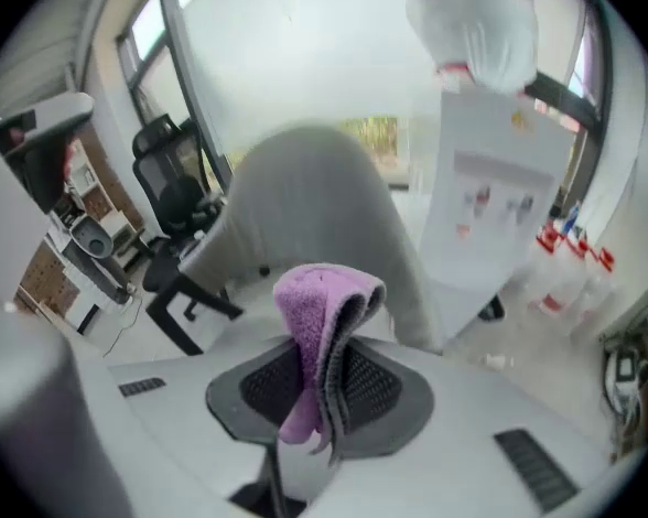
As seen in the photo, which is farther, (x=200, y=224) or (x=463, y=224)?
(x=200, y=224)

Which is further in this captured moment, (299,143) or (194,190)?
(194,190)

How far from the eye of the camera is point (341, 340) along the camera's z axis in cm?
8.9

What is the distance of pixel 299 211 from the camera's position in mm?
299

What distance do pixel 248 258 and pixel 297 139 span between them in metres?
0.286

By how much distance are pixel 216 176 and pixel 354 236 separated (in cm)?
142.7

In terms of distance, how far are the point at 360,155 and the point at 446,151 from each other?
15.4 cm

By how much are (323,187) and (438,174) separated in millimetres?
201

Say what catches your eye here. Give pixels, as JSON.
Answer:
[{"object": "purple cloth", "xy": [315, 303]}]

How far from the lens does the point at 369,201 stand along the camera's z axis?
0.219 m

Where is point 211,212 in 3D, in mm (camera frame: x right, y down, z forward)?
(-749, -308, 951)

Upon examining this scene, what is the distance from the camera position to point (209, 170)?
1.103m

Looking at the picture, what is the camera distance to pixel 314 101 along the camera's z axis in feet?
2.254

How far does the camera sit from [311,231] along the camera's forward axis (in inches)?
12.34

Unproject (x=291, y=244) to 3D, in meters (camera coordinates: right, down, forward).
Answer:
(-0.069, -0.032, 0.350)

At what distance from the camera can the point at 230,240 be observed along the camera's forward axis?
1.156 feet

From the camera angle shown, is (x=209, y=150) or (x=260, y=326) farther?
(x=209, y=150)

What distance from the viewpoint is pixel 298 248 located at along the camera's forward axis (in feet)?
1.152
